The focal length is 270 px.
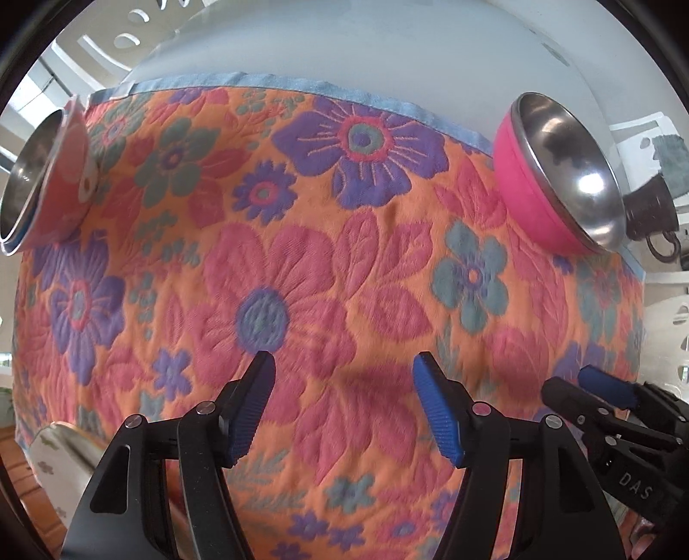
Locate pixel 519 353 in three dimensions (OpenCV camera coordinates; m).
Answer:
(0.121, 0.045, 0.148)

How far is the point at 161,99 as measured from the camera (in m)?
0.16

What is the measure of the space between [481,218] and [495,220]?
1.2 cm

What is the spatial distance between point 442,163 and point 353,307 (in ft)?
0.39

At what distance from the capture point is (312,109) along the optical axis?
0.17 meters

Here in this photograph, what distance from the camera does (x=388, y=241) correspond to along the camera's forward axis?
153mm

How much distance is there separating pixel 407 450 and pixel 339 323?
92mm

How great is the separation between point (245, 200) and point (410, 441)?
0.596 feet

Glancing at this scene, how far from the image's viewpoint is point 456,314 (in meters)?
0.15

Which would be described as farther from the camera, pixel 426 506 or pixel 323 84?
pixel 323 84

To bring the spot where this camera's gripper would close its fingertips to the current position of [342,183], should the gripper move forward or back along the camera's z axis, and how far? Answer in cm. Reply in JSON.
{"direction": "forward", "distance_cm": 2.6}

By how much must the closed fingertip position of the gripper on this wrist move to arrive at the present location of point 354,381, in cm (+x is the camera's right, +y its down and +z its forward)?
(0.7, 1.8, 1.2)

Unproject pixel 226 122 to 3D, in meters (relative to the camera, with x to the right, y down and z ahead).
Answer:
(-0.088, -0.126, 0.159)

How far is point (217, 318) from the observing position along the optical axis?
0.14m

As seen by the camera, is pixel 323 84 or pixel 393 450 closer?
pixel 393 450

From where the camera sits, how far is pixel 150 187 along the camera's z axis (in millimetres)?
149

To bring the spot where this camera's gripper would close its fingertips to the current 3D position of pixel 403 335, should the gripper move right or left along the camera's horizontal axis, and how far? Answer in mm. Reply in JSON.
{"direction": "right", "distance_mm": 35}

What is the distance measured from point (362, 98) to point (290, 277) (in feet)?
0.50

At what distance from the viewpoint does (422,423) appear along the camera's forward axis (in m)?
0.14

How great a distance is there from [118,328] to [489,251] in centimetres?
26.2

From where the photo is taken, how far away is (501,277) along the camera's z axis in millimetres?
154

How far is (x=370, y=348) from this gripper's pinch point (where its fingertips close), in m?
0.02

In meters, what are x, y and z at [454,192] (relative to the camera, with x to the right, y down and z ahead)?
(0.076, -0.065, 0.160)

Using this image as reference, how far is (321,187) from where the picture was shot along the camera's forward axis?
0.16m
